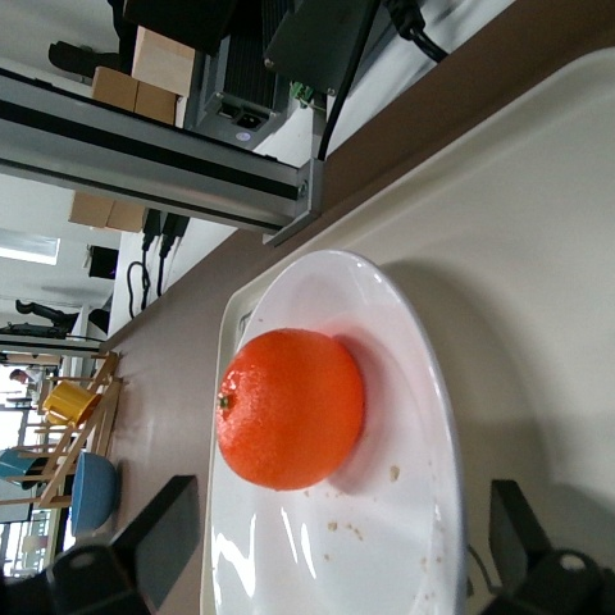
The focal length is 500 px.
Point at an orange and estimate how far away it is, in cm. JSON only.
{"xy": [292, 393], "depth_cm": 21.1}
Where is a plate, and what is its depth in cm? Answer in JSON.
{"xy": [369, 541], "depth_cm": 21.4}
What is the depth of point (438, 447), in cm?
14.6
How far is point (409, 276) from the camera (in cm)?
23.4
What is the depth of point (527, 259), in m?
0.177
